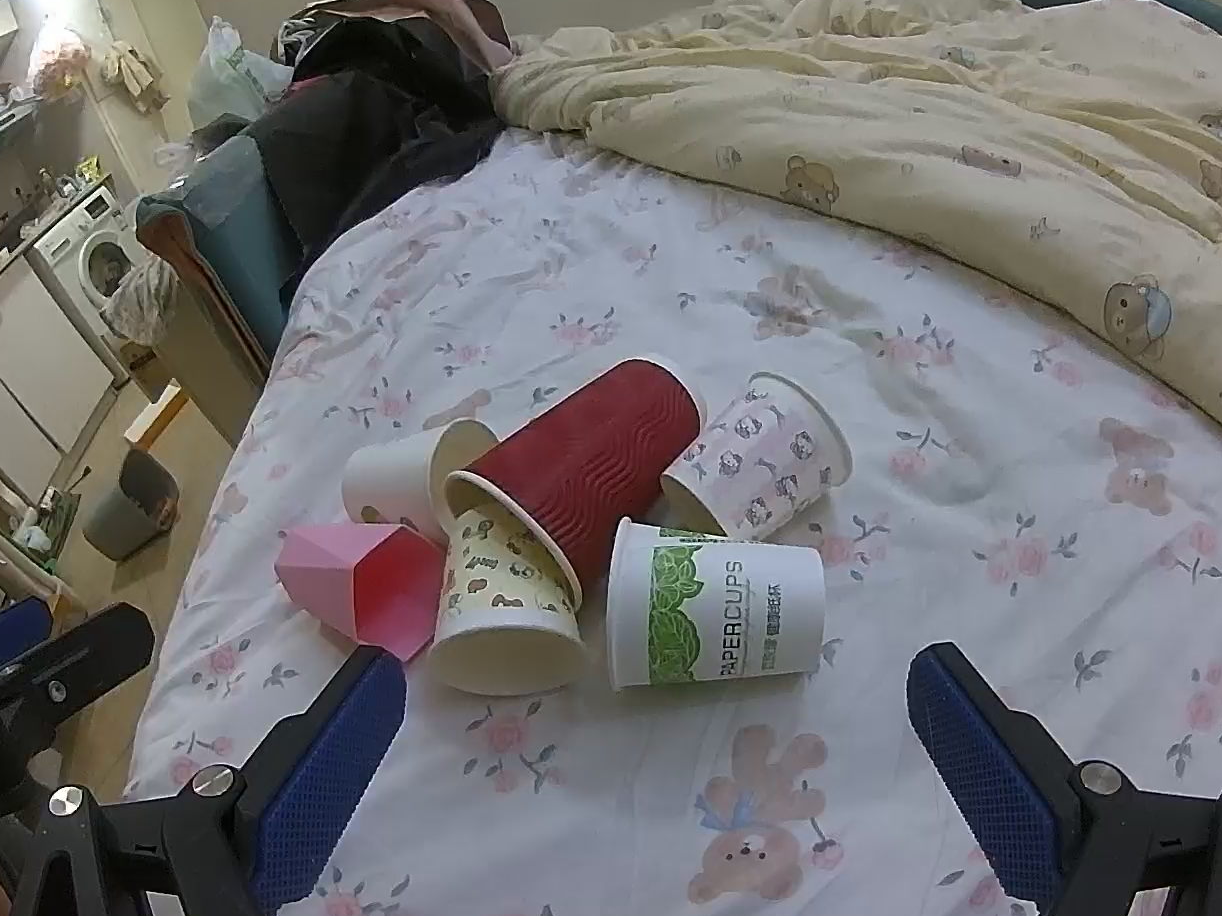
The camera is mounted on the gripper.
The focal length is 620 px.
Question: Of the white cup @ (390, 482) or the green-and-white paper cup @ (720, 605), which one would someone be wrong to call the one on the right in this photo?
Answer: the white cup

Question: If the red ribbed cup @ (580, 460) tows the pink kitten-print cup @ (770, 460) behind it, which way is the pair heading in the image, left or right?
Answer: left

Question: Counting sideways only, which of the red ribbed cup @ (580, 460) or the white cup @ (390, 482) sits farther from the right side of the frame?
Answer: the white cup

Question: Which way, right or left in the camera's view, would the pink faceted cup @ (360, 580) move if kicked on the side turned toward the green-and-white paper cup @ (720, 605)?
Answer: left

